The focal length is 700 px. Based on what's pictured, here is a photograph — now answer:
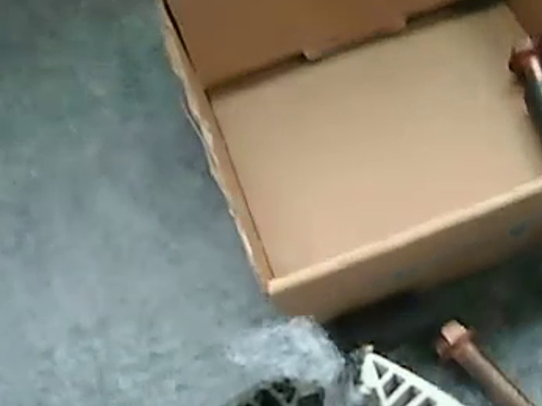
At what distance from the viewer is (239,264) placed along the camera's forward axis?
0.956 feet

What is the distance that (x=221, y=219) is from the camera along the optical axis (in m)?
0.30

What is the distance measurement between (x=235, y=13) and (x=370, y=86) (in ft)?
0.22

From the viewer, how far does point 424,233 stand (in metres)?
0.22

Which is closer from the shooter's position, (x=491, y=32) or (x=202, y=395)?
(x=202, y=395)

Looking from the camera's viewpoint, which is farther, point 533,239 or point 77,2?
point 77,2

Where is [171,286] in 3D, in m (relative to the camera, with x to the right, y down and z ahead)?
(-0.040, 0.034, 0.292)

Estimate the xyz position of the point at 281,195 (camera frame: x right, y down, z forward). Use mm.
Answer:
(5, -3, 302)

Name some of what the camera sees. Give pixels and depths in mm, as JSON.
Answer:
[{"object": "box", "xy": [472, 225], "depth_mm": 227}]

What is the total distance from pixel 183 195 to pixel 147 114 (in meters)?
0.05

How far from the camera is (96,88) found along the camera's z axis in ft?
1.17

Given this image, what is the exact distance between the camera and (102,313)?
293 millimetres

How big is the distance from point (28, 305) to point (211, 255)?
0.08m

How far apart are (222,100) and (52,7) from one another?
0.12m

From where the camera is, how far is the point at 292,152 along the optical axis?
312 mm

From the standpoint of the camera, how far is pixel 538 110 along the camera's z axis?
282 mm

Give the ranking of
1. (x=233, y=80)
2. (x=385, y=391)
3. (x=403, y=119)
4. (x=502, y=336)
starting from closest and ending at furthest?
(x=385, y=391) → (x=502, y=336) → (x=403, y=119) → (x=233, y=80)

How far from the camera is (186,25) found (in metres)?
0.32
